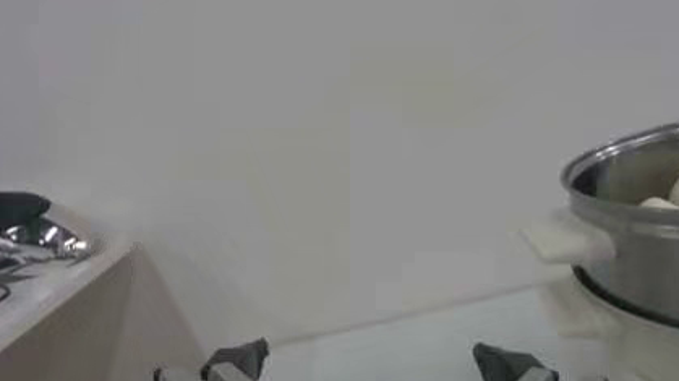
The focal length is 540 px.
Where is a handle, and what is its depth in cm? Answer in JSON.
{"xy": [564, 239], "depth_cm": 35.8}
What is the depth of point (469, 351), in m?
0.620
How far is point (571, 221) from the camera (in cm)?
37.4
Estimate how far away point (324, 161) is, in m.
0.693
